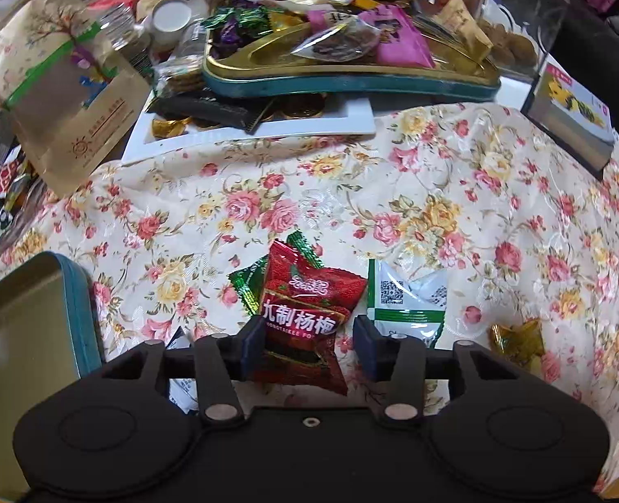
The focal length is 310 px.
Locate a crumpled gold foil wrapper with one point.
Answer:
(518, 340)

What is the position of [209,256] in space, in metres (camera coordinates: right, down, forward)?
(-0.070, 0.004, 0.206)

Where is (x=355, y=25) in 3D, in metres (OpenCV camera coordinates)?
(0.033, -0.164, 0.175)

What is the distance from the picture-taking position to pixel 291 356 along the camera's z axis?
150 millimetres

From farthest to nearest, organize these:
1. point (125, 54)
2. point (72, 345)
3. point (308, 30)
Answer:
point (125, 54) > point (308, 30) > point (72, 345)

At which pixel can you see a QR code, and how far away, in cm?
[393,292], 14.5 cm

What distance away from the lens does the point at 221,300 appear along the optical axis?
7.59 inches

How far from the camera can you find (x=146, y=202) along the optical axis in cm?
22.6

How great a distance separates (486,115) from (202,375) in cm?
28.6

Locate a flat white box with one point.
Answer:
(248, 135)

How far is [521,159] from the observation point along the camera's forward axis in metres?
0.218

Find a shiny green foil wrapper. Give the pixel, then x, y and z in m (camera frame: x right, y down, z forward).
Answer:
(244, 282), at (-0.041, 0.020, 0.189)

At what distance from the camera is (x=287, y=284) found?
0.154 m

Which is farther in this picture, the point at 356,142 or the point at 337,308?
the point at 356,142

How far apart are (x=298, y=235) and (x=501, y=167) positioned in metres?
0.183

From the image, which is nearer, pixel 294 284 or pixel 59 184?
pixel 294 284

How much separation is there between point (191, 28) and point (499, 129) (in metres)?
0.349

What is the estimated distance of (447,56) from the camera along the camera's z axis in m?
0.235

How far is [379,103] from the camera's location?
0.787 feet

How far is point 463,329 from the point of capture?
17.3 cm

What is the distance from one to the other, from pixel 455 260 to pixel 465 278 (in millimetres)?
14
